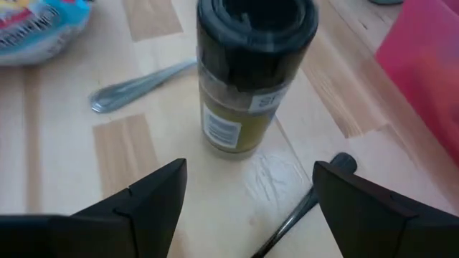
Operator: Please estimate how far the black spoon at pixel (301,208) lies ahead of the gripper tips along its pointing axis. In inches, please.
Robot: 1.1 inches.
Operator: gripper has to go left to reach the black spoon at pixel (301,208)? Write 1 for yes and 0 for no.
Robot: 0
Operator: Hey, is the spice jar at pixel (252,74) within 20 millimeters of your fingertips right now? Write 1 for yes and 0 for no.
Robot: 0
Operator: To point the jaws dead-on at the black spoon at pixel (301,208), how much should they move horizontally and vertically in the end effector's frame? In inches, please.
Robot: Right: 1.4 inches; down: 1.8 inches.
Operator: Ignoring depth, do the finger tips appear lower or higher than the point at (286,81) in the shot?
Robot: Lower.
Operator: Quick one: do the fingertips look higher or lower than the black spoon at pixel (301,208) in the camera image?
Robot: Higher.
